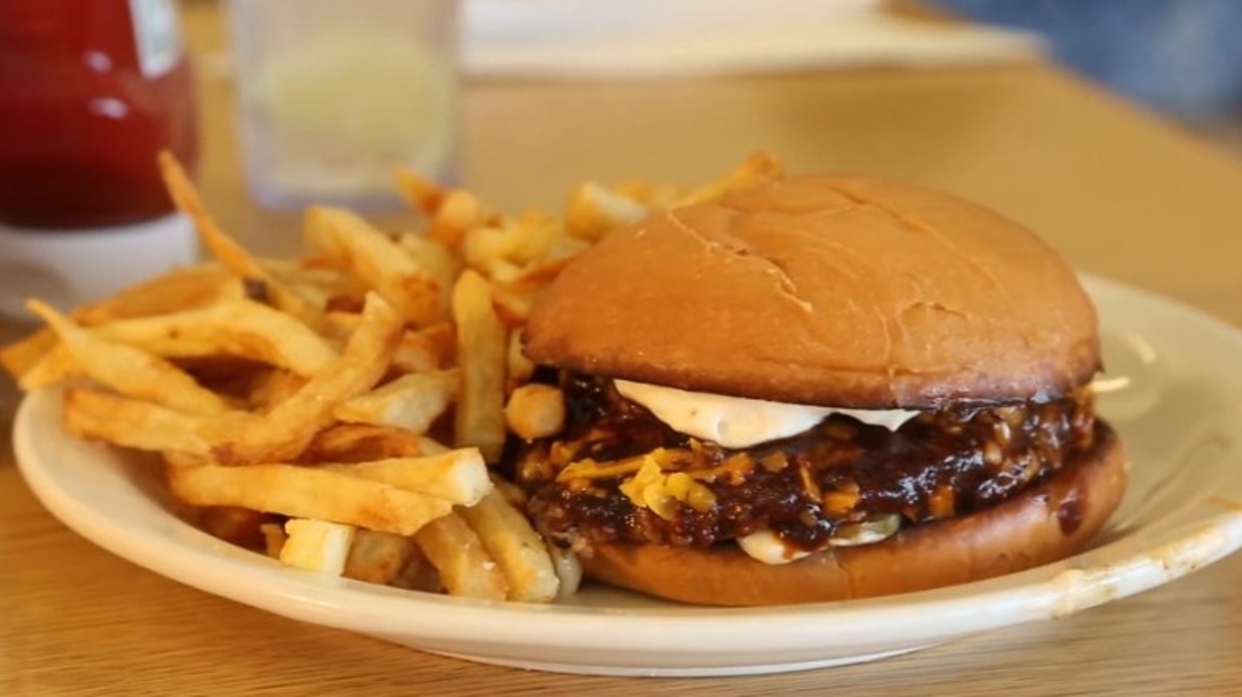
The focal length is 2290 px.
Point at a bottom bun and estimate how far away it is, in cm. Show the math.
Location: (898, 554)
Edge pixels: (588, 573), (1118, 502)
Apparent span = sqrt((1118 - 588)**2 + (573 - 502)**2) = 535 px
Real span ~ 10.3 cm
Distance = focal length * real span / apparent span = 2290 * 10.3 / 535 = 44.1 cm
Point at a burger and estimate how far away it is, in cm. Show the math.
Location: (820, 400)
Edge pixels: (519, 452), (1088, 390)
Apparent span = sqrt((1088 - 519)**2 + (452 - 390)**2) = 572 px
Real span ~ 11.1 cm
Distance = focal length * real span / apparent span = 2290 * 11.1 / 572 = 44.4 cm
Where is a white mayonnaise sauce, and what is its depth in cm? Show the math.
Location: (744, 416)
Edge pixels: (617, 390), (910, 419)
Apparent span = sqrt((910 - 617)**2 + (419 - 390)**2) = 294 px
Real span ~ 5.6 cm
Distance = focal length * real span / apparent span = 2290 * 5.6 / 294 = 43.6 cm
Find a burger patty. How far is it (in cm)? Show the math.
Location: (784, 473)
Edge pixels: (521, 482), (1089, 444)
Apparent span = sqrt((1089 - 521)**2 + (482 - 444)**2) = 569 px
Real span ~ 11.0 cm
Distance = focal length * real span / apparent span = 2290 * 11.0 / 569 = 44.3 cm
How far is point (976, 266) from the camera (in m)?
0.46
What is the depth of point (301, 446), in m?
0.45
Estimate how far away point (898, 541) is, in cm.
43.8
